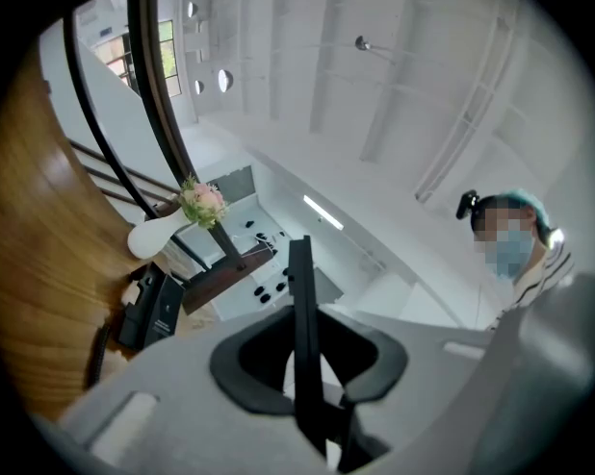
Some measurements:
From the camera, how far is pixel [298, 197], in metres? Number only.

4.75

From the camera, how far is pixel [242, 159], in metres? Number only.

3.29

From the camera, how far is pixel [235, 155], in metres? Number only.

3.10

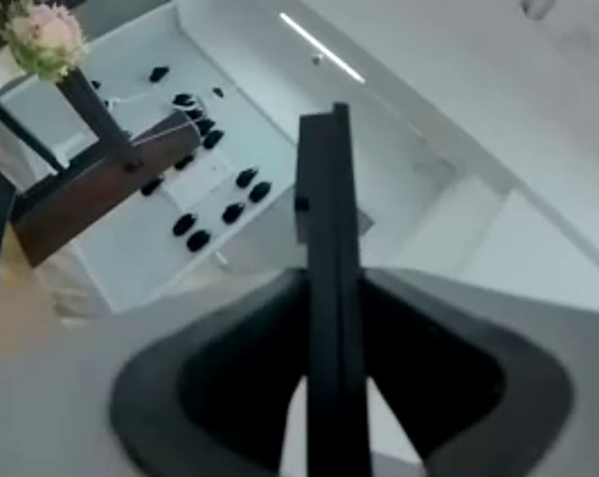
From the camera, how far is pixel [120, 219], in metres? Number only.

3.48

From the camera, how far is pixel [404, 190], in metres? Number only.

3.84

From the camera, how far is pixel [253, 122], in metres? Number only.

3.87

